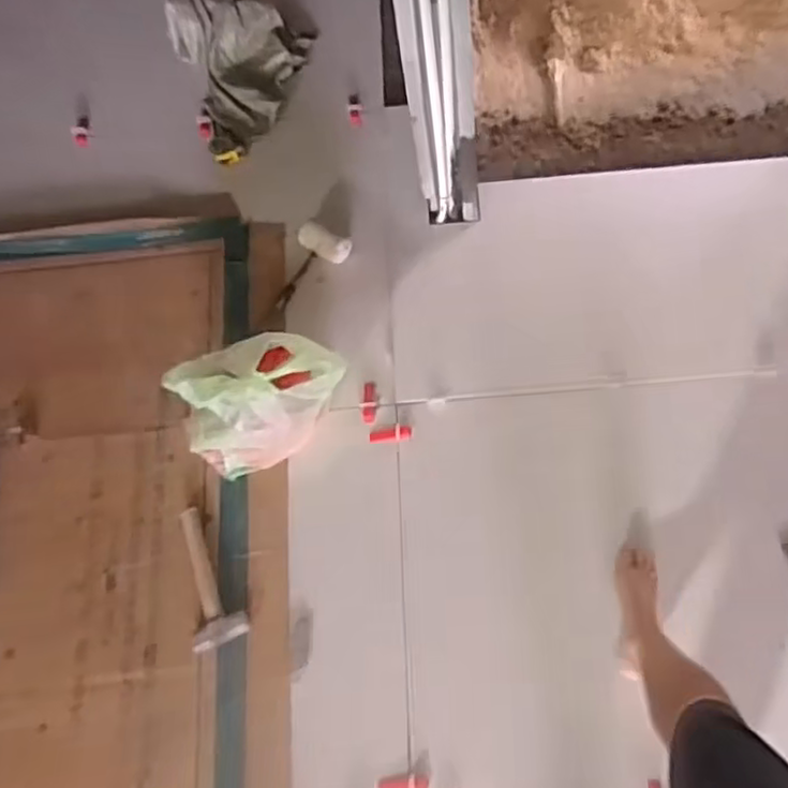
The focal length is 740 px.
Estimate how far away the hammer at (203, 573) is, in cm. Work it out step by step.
Opposite edges: (196, 507), (209, 652)
Actual size parallel to the image plane ≈ 26.8 cm
Size in the image = sqrt((209 - 196)^2 + (652 - 507)^2) = 146 px
Depth = focal length * actual size / size in the image = 740 * 26.8 / 146 = 135.8 cm
